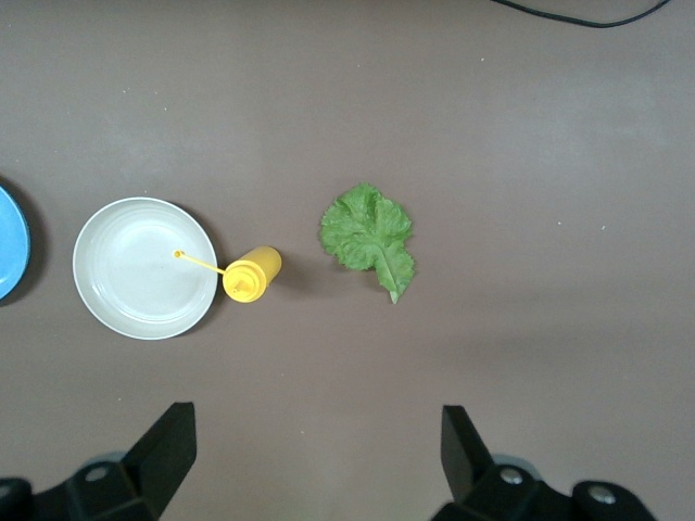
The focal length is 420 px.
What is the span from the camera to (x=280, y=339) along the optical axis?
0.61m

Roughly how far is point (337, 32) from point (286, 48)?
7.1 centimetres

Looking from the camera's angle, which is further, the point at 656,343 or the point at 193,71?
the point at 656,343

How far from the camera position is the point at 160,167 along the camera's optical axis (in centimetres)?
57.4

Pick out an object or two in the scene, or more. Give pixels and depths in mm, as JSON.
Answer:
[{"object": "ruffled green lettuce leaf", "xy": [370, 233], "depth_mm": 574}, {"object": "yellow squeeze bottle", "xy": [252, 272], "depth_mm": 446}]

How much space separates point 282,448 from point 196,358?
0.19m

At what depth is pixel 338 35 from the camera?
0.55 meters

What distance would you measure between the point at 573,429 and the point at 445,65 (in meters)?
0.57

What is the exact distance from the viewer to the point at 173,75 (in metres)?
0.56

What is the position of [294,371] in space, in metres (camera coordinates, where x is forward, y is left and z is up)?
(0.618, 0.081, -0.161)

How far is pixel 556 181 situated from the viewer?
582 mm

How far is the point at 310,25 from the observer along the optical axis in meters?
0.55

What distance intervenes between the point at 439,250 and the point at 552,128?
0.23 meters

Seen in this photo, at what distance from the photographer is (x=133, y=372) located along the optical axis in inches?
24.27

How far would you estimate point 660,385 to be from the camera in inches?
24.68

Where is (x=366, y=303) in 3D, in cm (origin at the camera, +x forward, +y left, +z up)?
(60.5, -2.3, -5.9)

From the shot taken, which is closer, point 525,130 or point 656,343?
point 525,130
